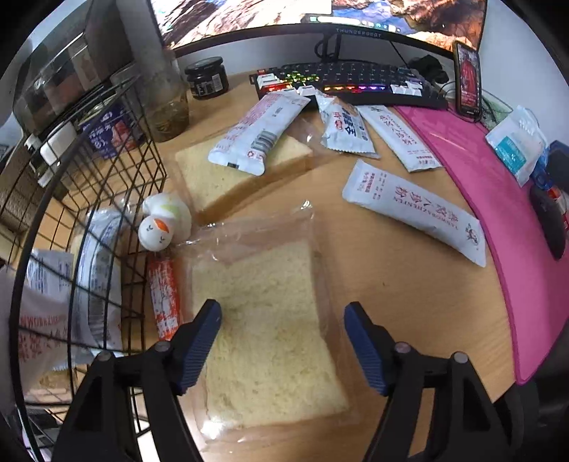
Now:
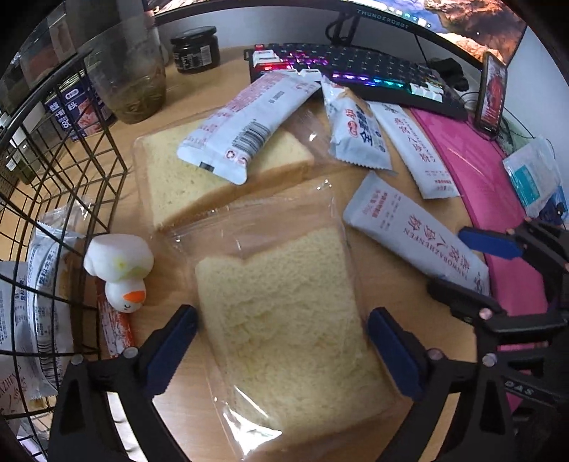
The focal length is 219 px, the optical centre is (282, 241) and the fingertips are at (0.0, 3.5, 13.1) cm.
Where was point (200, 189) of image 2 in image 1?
[230, 183]
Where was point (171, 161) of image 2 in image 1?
[204, 165]
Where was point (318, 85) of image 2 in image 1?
[309, 98]
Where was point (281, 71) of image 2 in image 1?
[278, 92]
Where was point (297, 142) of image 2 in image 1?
[298, 142]
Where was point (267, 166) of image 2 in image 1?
[278, 161]
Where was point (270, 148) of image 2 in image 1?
[278, 148]
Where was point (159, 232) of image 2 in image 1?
[201, 216]
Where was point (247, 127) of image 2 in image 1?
[260, 135]
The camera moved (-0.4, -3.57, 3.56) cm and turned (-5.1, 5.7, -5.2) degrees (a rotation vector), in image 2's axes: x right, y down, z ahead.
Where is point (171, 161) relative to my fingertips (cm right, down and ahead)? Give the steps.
In image 1: (204, 165)
Lens distortion: large, but it has little effect on this depth
With the camera's turn undone = (204, 165) rotated by (5.1, -5.7, 5.2) degrees = (184, 130)
Shift in y = 130 - 161 = -31 px
Pixels from centre = 130 - 241 = -111 px
Depth = (focal length · move down - pixels from centre · move ahead) / shift = (219 · (-3.57) - (-111) · 3.56) / (-31) = (-781.83 - (-395.16)) / (-31) = -386.67 / (-31) = 12.5 cm
Right of the camera ≈ -7.3 cm
Down from the camera ≈ -5.3 cm
From the fingertips = (right, down, depth) - fingertips = (-7.3, -5.3, 12.5) - (0.0, 3.5, 13.1) = (-7.3, -8.8, -0.6) cm
Between the fingers? no
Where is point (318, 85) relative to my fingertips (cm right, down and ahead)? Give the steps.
In image 1: (309, 98)
Lens distortion: too large to triangulate
Depth ≈ 17.1 cm
Right of the camera ≈ 3.6 cm
Down from the camera ≈ -15.3 cm
From the fingertips = (right, down, depth) - fingertips = (3.6, -15.3, 17.1) - (0.0, 3.5, 13.1) = (3.6, -18.8, 4.0) cm
Between the fingers? no
